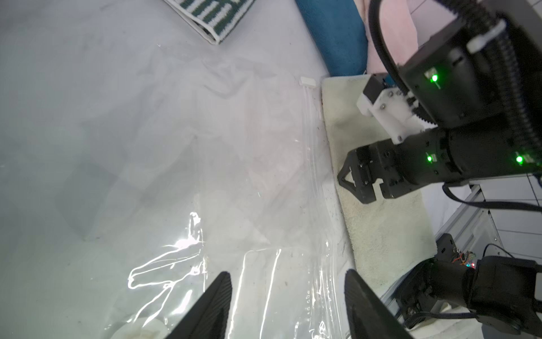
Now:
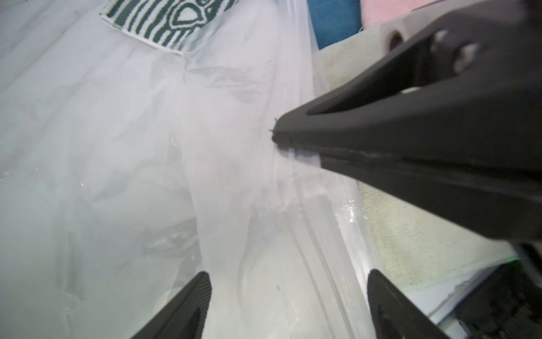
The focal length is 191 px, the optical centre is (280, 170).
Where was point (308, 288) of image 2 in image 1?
[310, 284]
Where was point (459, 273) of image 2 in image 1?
[398, 270]
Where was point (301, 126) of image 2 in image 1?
moved
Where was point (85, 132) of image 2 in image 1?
[71, 96]
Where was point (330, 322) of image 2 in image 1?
[323, 310]
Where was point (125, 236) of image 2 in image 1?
[133, 236]
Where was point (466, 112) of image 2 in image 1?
moved
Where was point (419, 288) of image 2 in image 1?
[377, 281]
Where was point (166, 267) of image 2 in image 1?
[184, 271]
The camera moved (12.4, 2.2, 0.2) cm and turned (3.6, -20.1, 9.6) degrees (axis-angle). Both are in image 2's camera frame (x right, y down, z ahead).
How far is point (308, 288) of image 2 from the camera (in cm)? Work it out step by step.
In image 1: (310, 284)
Lens distortion: small, but non-square pixels can throw off triangulation
Depth by eye ≈ 22.5 cm
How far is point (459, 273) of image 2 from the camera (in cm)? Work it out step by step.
In image 1: (398, 270)
Lens distortion: small, but non-square pixels can throw off triangulation
Depth by eye ≈ 23.8 cm
